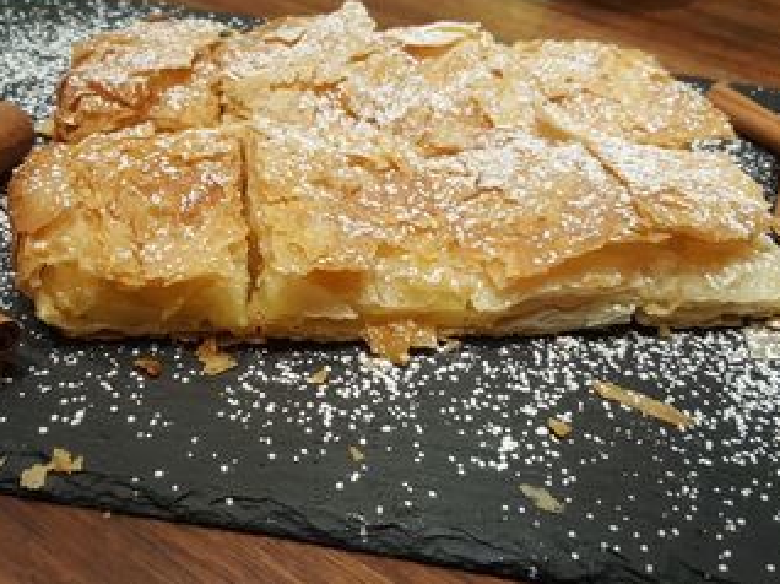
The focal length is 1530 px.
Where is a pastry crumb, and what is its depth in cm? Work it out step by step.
Pixel: (643, 403)
Opposite edges: (592, 384), (692, 423)
Apparent size = √((692 - 592)² + (423 - 384)²) = 107 px
Real size ≈ 2.7 cm
Distance = focal length · real size / apparent size = 1530 · 2.7 / 107 = 38.6 cm
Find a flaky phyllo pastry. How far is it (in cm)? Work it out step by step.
Pixel: (386, 187)
Opposite edges: (18, 172), (761, 202)
Apparent size = √((761 - 18)² + (202 - 172)²) = 744 px
Real size ≈ 19.6 cm
Distance = focal length · real size / apparent size = 1530 · 19.6 / 744 = 40.3 cm
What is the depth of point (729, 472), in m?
0.371
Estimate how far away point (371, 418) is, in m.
0.372
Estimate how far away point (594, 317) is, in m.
0.401
